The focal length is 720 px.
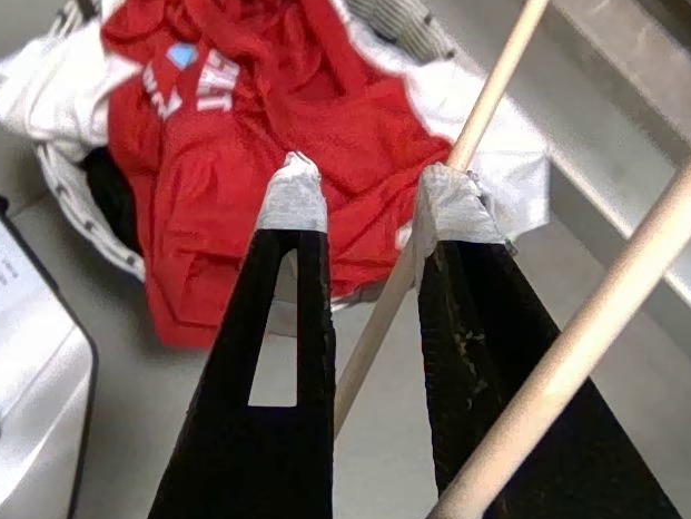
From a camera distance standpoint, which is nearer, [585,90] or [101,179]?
[101,179]

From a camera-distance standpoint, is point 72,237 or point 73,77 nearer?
point 73,77

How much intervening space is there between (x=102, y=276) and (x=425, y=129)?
453 mm

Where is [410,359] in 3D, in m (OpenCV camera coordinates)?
(0.079, 0.122, 0.925)

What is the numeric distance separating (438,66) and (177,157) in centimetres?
24.6

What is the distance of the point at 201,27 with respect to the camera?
21.19 inches

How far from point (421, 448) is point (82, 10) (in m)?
0.618

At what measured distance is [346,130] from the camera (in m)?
0.571

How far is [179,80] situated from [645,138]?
57.1cm

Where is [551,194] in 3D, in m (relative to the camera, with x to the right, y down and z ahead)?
(0.283, -0.092, 1.018)

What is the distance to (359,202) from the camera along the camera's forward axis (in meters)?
0.526

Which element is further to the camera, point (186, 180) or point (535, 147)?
point (535, 147)

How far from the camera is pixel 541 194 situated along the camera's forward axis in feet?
2.119

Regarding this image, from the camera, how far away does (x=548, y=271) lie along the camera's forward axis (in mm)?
1017

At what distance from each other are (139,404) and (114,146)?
14.14 inches

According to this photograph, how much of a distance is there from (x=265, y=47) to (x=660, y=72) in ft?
1.631

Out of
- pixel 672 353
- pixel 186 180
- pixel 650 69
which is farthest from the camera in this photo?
pixel 672 353

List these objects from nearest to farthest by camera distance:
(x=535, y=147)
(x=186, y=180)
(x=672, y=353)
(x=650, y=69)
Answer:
(x=186, y=180), (x=535, y=147), (x=650, y=69), (x=672, y=353)

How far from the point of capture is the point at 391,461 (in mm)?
881

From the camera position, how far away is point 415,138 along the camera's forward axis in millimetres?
573

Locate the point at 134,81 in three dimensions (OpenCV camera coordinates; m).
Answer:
(-0.165, -0.139, 0.553)

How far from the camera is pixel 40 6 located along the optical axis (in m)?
0.911

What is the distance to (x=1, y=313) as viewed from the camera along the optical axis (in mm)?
580
